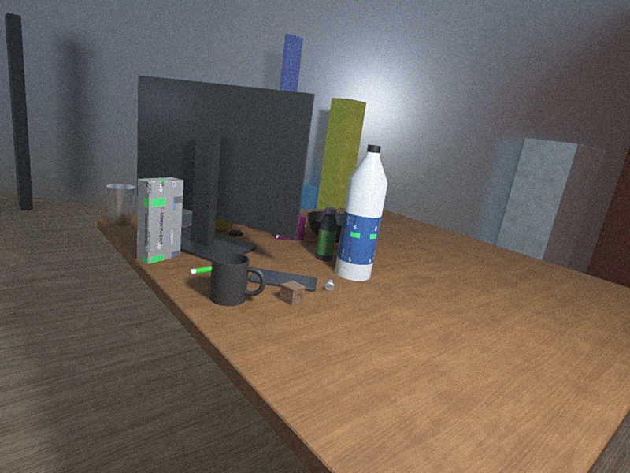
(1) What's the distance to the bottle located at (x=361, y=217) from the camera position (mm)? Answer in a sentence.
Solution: Looking through the camera, the bottle located at (x=361, y=217) is about 887 millimetres away.
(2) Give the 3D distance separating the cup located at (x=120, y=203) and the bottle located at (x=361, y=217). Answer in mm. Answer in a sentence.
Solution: Measured point to point, the cup located at (x=120, y=203) and the bottle located at (x=361, y=217) are 655 millimetres apart.
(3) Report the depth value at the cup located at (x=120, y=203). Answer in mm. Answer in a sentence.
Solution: The distance between the lens and the cup located at (x=120, y=203) is 1061 millimetres.
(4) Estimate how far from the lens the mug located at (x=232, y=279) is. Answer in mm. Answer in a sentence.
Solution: The camera is separated from the mug located at (x=232, y=279) by 706 millimetres.
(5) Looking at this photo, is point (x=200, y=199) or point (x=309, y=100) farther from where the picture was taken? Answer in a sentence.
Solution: Out of point (x=200, y=199) and point (x=309, y=100), the one further from the camera is point (x=200, y=199).
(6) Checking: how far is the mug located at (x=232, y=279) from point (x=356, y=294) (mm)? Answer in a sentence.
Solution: The mug located at (x=232, y=279) and point (x=356, y=294) sit about 282 millimetres from each other.
